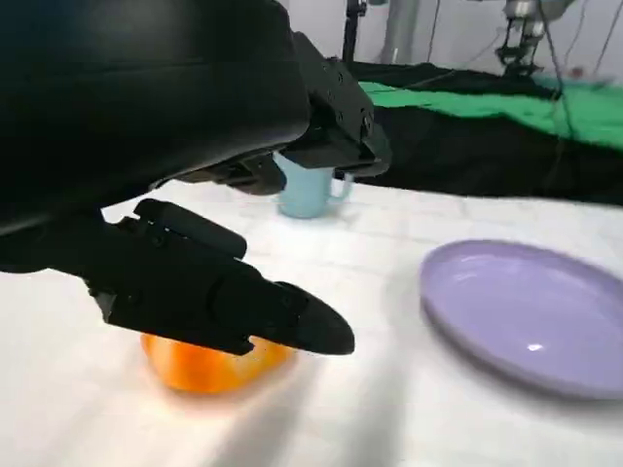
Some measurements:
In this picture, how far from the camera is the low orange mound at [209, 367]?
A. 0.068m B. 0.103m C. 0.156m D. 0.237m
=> D
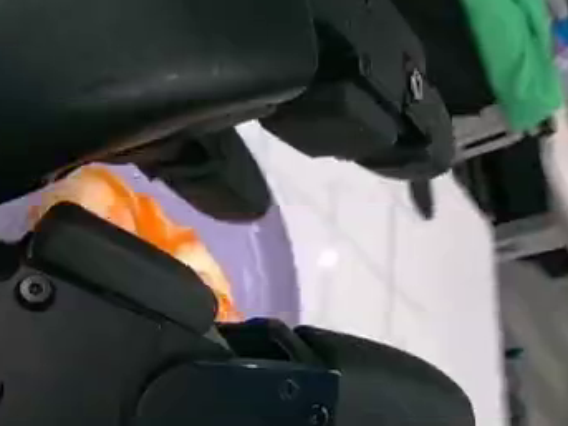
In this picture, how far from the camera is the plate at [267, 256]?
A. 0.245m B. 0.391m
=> B
